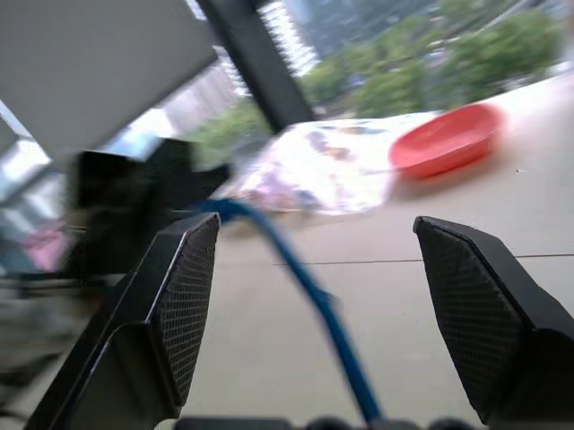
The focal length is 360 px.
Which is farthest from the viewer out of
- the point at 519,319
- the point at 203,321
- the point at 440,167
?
the point at 440,167

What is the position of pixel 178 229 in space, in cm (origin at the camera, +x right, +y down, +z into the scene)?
(-2.4, 0.4, 8.2)

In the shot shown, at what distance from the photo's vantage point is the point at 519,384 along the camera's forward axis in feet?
0.201

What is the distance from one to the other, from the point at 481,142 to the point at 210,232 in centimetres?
43.4

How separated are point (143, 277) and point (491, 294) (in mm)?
66

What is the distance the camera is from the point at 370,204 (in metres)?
0.480

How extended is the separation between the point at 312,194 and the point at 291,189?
0.048 metres

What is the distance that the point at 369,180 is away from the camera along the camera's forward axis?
20.64 inches

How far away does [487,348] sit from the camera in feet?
0.221

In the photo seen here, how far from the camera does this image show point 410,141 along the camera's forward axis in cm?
52.0

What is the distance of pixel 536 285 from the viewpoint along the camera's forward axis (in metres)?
0.065

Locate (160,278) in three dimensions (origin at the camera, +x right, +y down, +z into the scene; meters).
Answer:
(-0.023, 0.012, 0.066)

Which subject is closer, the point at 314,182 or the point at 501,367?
the point at 501,367

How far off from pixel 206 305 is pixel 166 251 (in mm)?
20

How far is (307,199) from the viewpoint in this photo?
55.7cm

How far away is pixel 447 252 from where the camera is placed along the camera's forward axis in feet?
0.275

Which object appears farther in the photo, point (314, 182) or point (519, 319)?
point (314, 182)

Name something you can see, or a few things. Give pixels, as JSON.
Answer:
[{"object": "cable", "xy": [305, 287]}]
